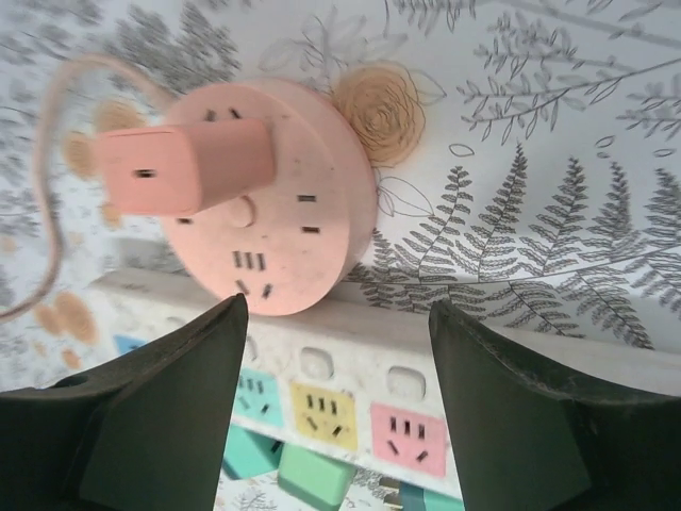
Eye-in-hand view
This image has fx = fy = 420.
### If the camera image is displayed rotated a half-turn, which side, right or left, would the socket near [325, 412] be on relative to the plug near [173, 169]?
Left

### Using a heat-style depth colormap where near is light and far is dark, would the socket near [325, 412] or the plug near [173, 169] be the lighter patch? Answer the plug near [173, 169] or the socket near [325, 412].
The plug

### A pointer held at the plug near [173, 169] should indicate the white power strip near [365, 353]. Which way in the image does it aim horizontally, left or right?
Right

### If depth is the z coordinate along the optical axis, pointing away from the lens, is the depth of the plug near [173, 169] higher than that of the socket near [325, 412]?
No

